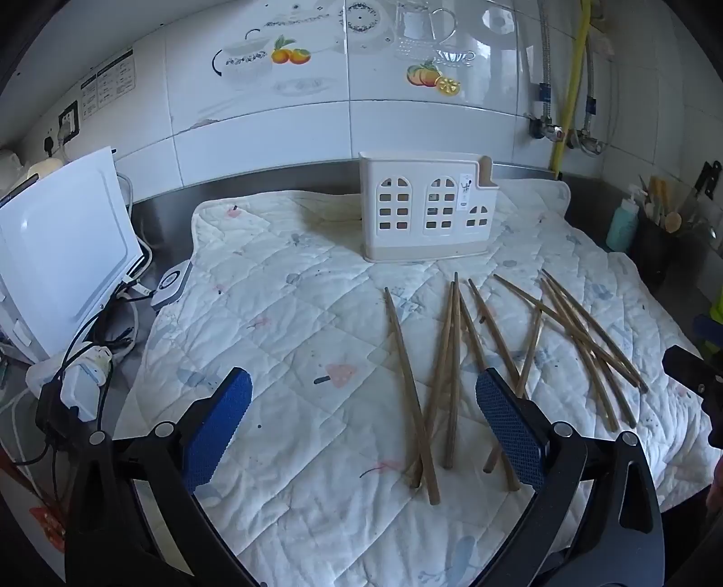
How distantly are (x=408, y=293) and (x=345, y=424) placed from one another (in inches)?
6.87

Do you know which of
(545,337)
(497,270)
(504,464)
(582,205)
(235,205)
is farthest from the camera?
(582,205)

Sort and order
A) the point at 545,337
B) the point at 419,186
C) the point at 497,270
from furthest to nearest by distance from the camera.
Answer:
1. the point at 497,270
2. the point at 419,186
3. the point at 545,337

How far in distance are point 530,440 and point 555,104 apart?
659mm

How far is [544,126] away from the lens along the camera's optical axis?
390 millimetres

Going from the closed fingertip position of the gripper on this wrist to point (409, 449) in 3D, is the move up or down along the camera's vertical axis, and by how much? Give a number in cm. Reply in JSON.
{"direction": "down", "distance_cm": 8.0}

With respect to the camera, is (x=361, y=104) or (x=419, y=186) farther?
(x=361, y=104)

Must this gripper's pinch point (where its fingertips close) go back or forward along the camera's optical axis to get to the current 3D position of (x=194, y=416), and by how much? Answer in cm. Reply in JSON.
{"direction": "back", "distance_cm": 5.9}

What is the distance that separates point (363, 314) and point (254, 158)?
34.8 centimetres

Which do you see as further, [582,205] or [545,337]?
[582,205]

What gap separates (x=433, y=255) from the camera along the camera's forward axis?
0.379m

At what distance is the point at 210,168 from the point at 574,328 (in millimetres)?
609

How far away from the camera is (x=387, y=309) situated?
0.300 metres

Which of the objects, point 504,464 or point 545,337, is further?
point 545,337

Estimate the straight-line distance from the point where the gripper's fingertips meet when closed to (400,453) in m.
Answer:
0.096

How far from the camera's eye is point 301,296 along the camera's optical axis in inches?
12.64

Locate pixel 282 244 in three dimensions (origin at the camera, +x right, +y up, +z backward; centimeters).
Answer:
(-13.2, 7.8, -43.3)

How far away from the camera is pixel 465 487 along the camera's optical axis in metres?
0.148

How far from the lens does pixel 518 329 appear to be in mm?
266

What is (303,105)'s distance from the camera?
38.1 centimetres

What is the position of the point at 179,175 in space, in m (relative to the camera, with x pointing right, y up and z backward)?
(-0.351, 0.221, -0.411)

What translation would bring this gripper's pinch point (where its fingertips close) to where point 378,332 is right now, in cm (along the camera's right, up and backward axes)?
(1.4, -0.5, -14.2)

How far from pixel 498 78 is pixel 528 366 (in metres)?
0.505

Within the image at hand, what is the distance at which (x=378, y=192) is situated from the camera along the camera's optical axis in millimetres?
323

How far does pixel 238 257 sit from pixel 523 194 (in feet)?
1.806

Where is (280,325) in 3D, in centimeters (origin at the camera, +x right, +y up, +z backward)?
(-8.8, -3.6, -28.3)

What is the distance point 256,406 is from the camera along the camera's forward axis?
8.09 inches
